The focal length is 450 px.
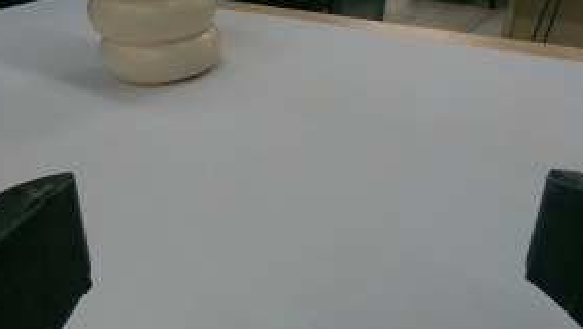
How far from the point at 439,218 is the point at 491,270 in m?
0.036

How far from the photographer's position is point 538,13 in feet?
4.525

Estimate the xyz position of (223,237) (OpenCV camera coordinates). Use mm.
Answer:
(-32, 34, 205)

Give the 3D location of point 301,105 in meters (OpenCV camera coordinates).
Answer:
(0.007, -0.041, 0.320)

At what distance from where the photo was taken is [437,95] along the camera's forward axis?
1.070ft

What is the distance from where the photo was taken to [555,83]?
0.334 meters

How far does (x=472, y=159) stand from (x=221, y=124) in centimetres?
15.7

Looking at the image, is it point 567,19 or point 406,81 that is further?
point 567,19

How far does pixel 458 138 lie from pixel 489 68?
12.2cm

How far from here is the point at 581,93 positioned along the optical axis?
31.9 cm

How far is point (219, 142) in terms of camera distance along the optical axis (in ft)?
0.922

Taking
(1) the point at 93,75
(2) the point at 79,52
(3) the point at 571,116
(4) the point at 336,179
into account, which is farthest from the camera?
(2) the point at 79,52

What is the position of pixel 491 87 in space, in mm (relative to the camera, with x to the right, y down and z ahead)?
(145, -56, 335)

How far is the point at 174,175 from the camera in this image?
0.251 metres

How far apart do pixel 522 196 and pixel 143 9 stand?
0.275 metres

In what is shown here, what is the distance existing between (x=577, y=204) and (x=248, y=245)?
14.2cm

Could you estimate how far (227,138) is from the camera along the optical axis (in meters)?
0.284

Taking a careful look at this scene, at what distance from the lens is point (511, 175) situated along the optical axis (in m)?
0.239

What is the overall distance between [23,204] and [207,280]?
118mm

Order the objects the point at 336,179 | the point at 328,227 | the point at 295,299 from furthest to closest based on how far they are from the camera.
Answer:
1. the point at 336,179
2. the point at 328,227
3. the point at 295,299

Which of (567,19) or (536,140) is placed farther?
(567,19)

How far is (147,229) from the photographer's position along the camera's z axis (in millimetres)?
213

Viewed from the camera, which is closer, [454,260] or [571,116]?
[454,260]
